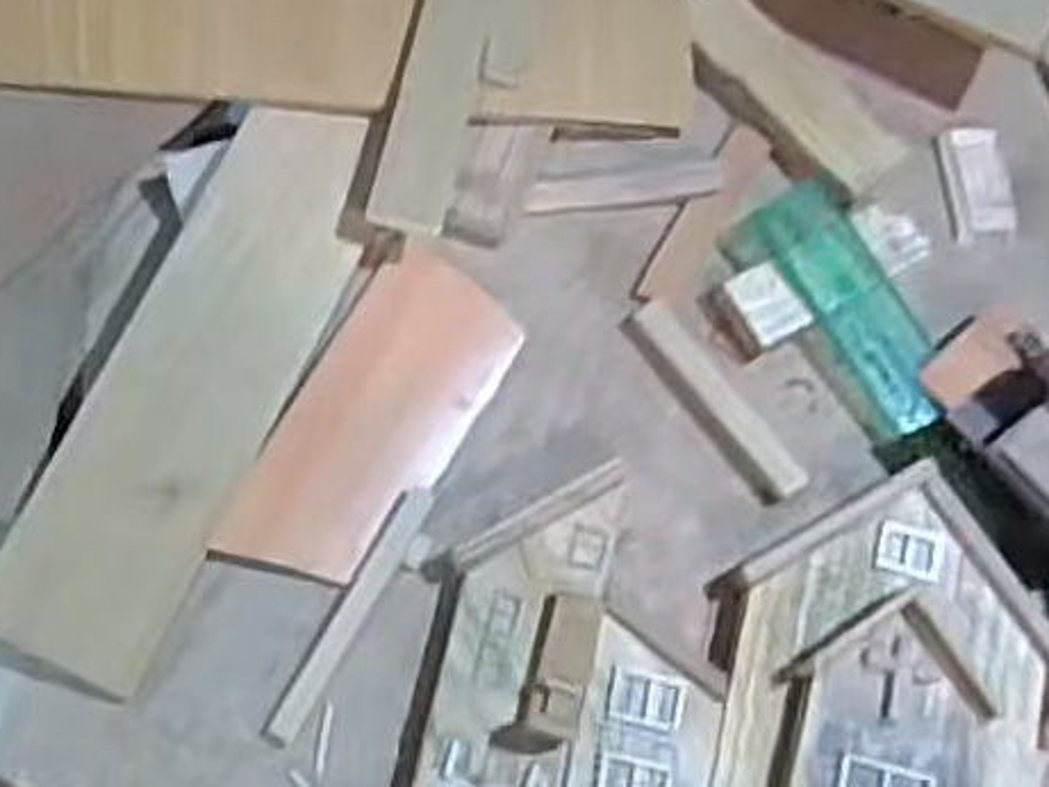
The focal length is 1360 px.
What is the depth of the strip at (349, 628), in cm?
64.9
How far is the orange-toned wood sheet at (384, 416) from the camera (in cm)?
68.4
